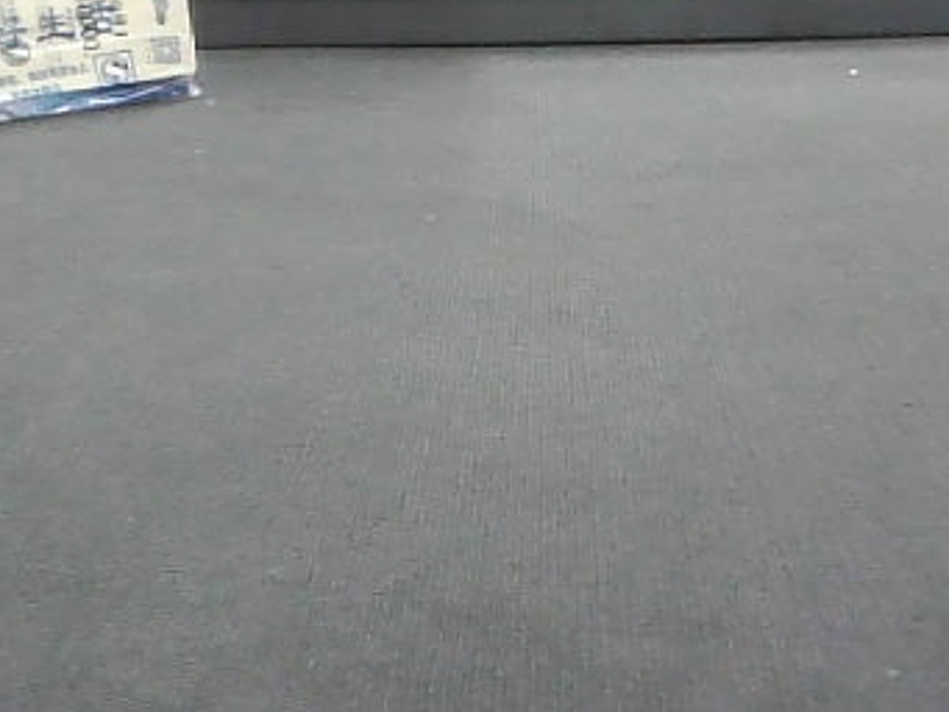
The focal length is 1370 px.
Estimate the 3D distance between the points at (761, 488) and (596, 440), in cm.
5.8
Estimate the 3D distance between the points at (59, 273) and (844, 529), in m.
0.36
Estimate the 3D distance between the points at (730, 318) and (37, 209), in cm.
34.5
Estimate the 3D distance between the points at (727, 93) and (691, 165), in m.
0.15
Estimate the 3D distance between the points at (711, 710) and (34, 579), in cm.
17.7
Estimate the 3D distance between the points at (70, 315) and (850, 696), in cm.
34.9
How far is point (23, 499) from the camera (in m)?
0.39
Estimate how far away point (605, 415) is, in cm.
44.2
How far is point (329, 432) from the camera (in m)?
0.43
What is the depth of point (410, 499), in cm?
39.3
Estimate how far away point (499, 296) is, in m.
0.54
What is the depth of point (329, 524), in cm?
37.9
